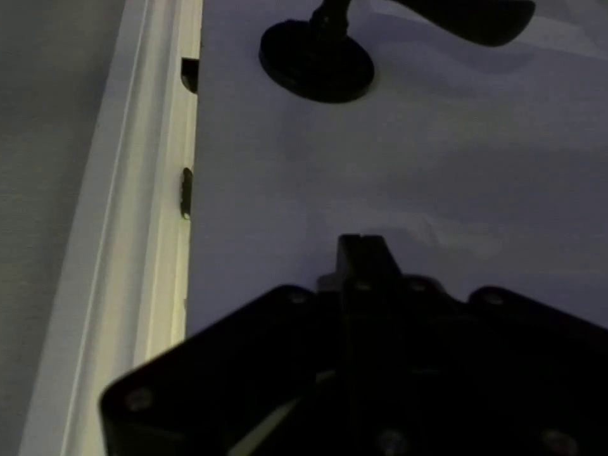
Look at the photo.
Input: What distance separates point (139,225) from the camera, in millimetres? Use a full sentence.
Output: The estimated depth of point (139,225) from the camera is 291 millimetres.
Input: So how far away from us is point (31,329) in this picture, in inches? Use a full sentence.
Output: The camera is separated from point (31,329) by 10.2 inches.
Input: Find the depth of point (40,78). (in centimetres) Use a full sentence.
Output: The range from the camera to point (40,78) is 36.1 centimetres.
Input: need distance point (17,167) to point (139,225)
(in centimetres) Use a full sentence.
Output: Measured point to point, point (17,167) and point (139,225) are 10.6 centimetres apart.
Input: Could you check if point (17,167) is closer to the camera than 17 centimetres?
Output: nope
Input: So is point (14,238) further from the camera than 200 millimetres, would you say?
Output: yep
